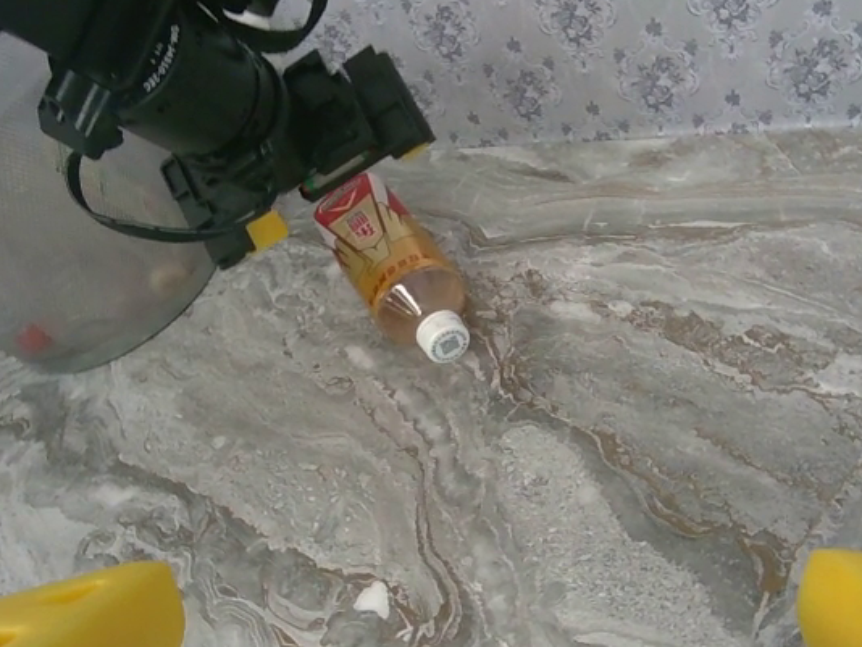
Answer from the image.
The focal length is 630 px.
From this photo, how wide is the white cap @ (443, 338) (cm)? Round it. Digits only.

3

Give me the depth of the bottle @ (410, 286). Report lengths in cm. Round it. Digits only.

40

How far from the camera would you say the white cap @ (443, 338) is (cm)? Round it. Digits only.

39

